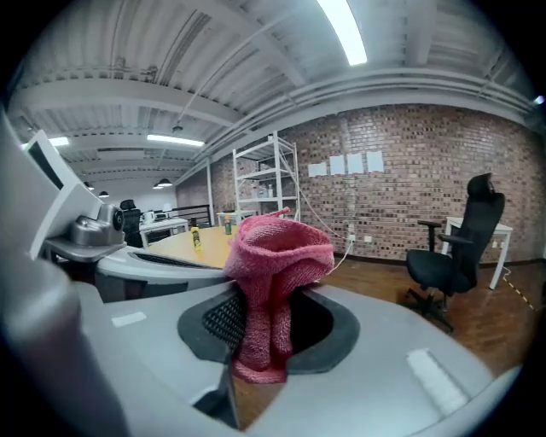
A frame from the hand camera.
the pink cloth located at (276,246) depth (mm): 89
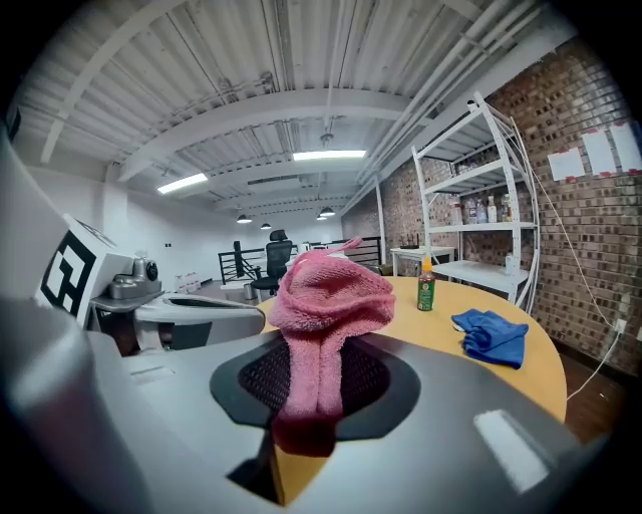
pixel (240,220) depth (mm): 4793
